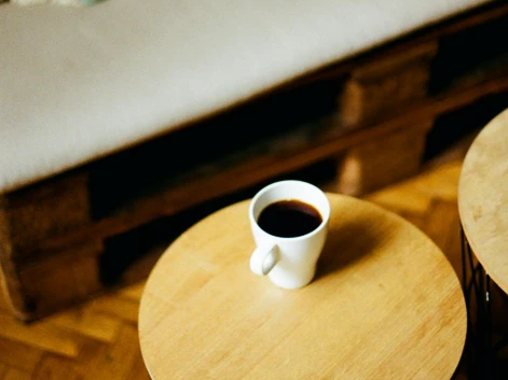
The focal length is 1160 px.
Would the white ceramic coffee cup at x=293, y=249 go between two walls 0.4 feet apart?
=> Yes.
